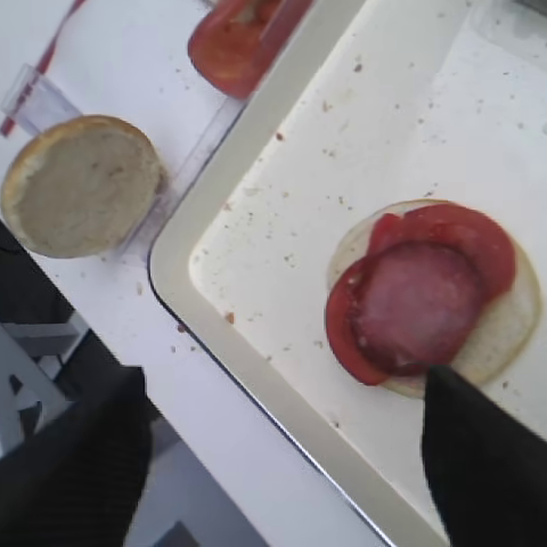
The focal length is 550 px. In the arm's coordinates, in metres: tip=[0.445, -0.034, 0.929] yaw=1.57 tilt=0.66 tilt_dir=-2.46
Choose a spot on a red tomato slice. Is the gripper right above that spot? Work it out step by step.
Red tomato slice: pixel (457, 227)
Going straight down, the gripper lands at: (416, 368)
Offset right in the picture: about 0.016 m
Offset up in the picture: about 0.059 m
Picture right, in the arm's axes = (cos(yaw), sin(yaw)) = (cos(1.57), sin(1.57)) = (0.001, 1.000)
Picture up, in the arm's axes = (-sin(yaw), cos(yaw)) = (-1.000, 0.001)
Move = offset right * picture right + offset up * picture up = 0.016 * (0.001, 1.000) + 0.059 * (-1.000, 0.001) = (-0.059, 0.016) m
New position = tip + move = (0.445, -0.034) + (-0.059, 0.016) = (0.386, -0.018) m
Length of the move = sqrt((-0.059)^2 + 0.016^2) = 0.061 m
Lined up (within 0.02 m)? 0.061 >= 0.02, so no
